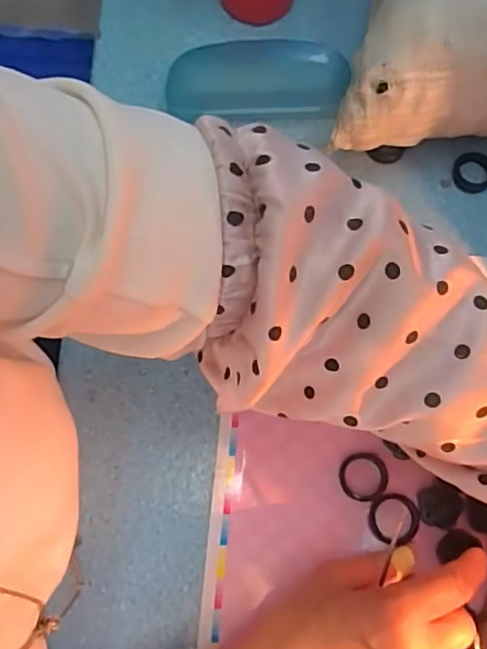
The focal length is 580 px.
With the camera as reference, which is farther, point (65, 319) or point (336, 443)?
point (336, 443)

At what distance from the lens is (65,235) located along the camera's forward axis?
0.600 feet

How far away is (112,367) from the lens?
16.76 inches

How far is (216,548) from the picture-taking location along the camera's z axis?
383 millimetres

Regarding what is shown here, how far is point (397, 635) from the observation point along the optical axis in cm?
29.4

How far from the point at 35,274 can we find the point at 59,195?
26 mm

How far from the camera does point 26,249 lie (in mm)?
179

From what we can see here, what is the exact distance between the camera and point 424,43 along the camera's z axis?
14.55 inches

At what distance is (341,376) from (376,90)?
0.790ft

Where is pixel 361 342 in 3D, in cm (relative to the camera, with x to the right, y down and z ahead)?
(4.8, 0.7, 23.2)

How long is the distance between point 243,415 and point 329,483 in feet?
0.25

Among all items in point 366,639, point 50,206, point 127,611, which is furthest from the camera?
point 127,611

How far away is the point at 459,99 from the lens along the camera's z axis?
39.0cm

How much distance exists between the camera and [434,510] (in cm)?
38.0

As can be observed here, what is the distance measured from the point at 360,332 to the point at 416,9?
10.31 inches

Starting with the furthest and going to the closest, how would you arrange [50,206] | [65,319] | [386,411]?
[386,411]
[65,319]
[50,206]

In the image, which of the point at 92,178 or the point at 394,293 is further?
the point at 394,293

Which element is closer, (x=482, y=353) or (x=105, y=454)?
(x=482, y=353)

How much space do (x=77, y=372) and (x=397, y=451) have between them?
0.774 ft

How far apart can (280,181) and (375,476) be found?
0.25 metres

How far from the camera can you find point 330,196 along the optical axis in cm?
22.5

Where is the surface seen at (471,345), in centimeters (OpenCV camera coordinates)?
(9.3, 0.9, 22.9)

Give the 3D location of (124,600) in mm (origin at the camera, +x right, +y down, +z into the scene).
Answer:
(-78, 182, 378)
